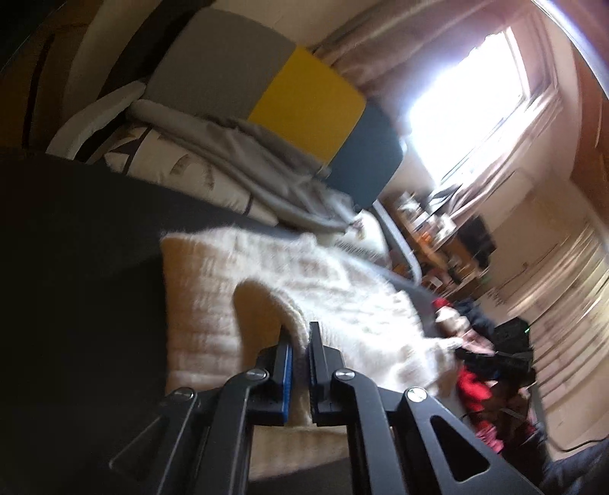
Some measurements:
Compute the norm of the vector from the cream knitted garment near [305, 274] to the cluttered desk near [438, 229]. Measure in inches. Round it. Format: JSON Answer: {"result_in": 63}
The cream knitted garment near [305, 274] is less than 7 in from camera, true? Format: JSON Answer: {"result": false}
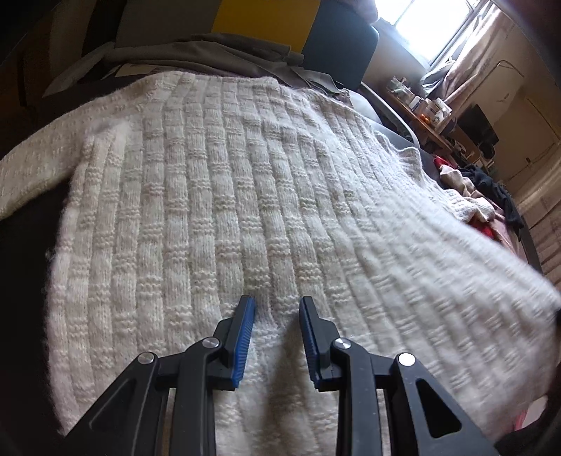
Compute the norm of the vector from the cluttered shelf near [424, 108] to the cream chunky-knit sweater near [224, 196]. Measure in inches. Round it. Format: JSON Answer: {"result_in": 64}
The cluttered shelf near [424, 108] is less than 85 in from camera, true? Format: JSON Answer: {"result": true}
